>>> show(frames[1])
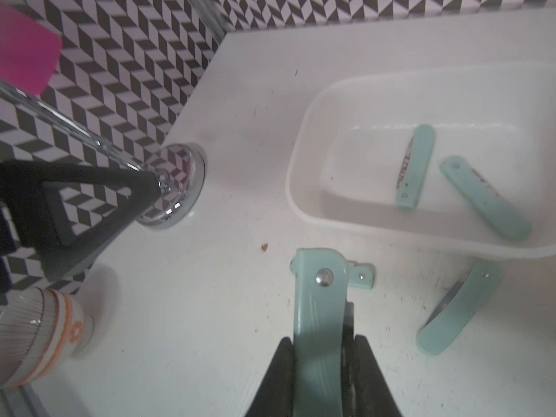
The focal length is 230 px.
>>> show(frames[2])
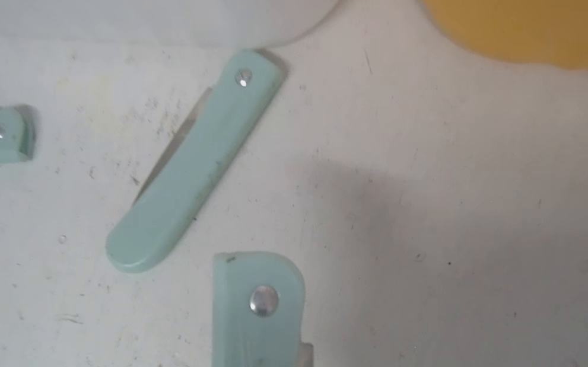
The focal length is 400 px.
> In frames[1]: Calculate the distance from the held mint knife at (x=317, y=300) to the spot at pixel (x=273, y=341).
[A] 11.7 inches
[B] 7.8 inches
[B]
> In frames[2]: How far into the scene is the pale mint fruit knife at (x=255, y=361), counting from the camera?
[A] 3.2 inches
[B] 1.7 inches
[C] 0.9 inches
[A]
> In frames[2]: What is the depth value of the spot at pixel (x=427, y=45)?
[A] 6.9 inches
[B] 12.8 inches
[A]
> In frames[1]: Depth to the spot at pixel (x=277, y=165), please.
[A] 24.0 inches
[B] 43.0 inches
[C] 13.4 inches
[C]
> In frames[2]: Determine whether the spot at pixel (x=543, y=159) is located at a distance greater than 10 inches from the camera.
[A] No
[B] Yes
[A]
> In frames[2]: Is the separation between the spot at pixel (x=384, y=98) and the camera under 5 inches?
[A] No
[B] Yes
[A]
